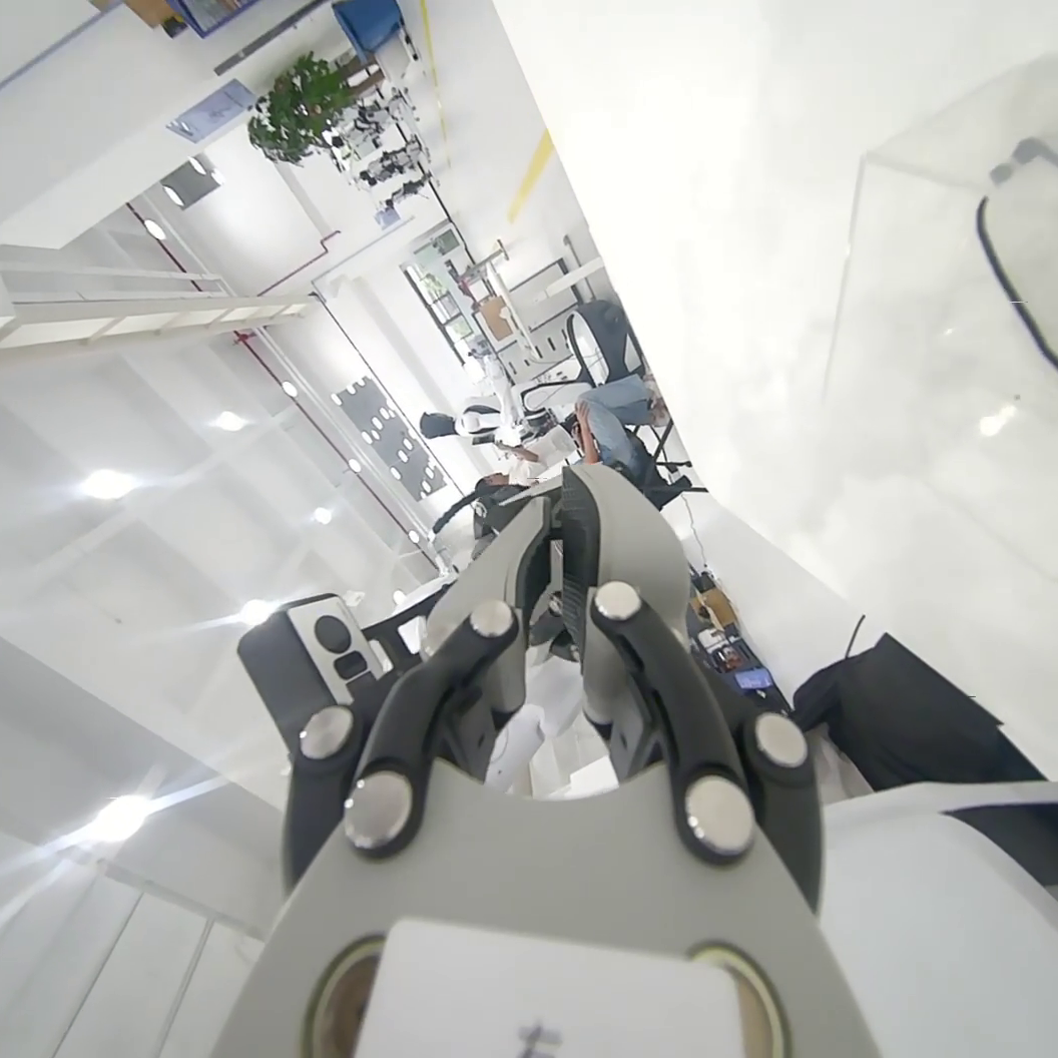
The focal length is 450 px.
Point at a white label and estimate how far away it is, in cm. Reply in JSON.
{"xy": [455, 990], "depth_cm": 4.5}
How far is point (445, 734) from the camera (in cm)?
7.2
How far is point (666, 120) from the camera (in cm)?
25.5
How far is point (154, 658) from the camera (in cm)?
357.3
